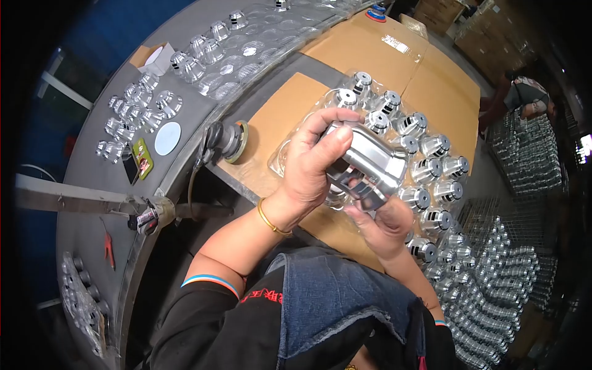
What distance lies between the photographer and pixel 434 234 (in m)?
0.519

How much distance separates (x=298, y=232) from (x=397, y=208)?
13.52 inches

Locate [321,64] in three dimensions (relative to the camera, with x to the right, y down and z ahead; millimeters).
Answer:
(50, -478, 561)

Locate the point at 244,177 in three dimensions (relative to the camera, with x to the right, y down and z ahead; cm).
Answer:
(-17.3, -5.7, 49.8)

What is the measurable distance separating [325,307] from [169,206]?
1.717 ft

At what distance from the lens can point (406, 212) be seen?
0.199 m

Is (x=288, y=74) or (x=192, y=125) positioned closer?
(x=192, y=125)

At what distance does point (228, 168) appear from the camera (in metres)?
0.498

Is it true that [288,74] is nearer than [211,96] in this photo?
No

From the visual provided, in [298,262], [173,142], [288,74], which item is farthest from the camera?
[288,74]

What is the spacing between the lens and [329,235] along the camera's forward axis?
0.489 metres

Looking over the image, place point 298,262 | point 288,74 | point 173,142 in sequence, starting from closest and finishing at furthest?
point 298,262
point 173,142
point 288,74

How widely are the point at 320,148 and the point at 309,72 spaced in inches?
22.06

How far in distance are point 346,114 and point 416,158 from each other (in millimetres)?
468

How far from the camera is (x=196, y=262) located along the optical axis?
240 millimetres

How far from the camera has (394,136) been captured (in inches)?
20.47

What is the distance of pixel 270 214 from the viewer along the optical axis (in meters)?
0.222

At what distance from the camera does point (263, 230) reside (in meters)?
0.231

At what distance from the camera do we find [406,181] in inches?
20.84

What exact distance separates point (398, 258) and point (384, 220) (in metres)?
0.079

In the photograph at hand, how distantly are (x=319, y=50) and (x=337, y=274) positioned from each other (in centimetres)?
72.1

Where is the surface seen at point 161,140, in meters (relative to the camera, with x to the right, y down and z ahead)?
(-0.489, -0.194, 0.479)
